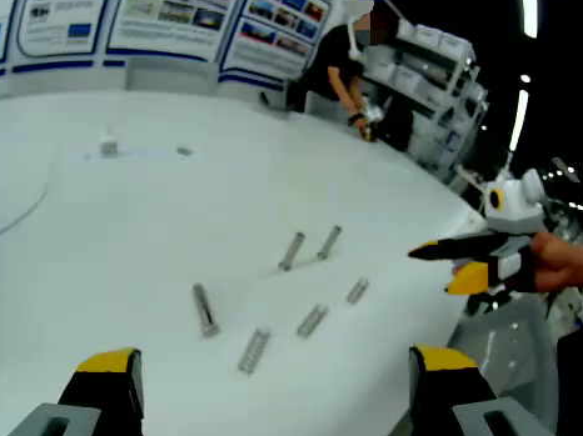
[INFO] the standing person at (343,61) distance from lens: 135 cm.
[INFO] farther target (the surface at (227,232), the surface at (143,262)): The surface at (227,232).
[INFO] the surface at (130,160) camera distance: 42 cm.
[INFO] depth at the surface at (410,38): 186 cm.
